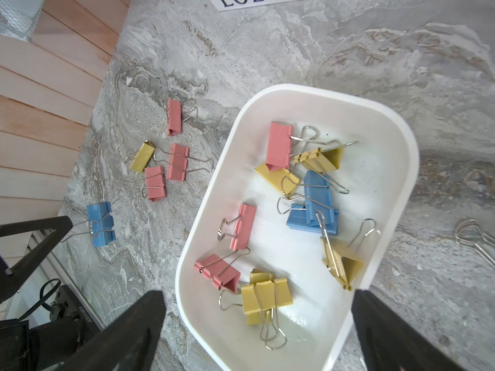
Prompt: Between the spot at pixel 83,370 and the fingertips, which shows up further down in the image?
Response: In the image, the spot at pixel 83,370 appears further down.

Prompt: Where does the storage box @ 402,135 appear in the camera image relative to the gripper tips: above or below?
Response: In the camera image, the storage box @ 402,135 is above the gripper tips.

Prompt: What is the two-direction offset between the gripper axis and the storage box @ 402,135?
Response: Shift 10.2cm to the right and 4.9cm up.

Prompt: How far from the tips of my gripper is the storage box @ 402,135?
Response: 14.3cm in a straight line.

